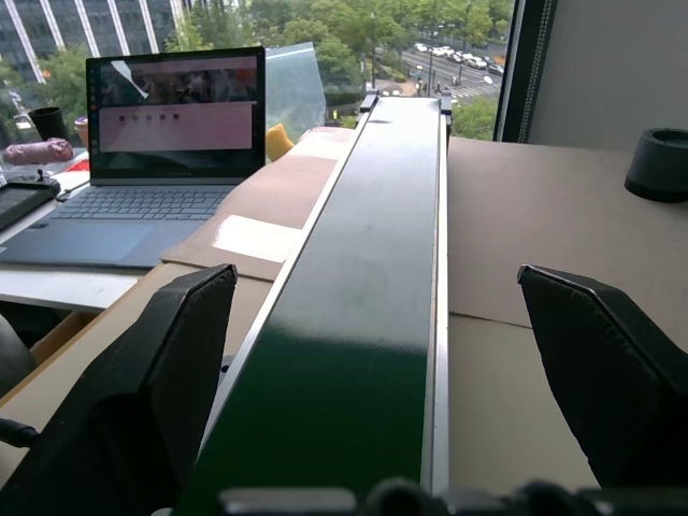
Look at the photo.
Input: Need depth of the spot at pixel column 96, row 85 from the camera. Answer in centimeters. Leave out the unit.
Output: 63.5
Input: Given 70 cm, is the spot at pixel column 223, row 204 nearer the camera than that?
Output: yes
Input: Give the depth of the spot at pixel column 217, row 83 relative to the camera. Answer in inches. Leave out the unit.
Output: 24.1
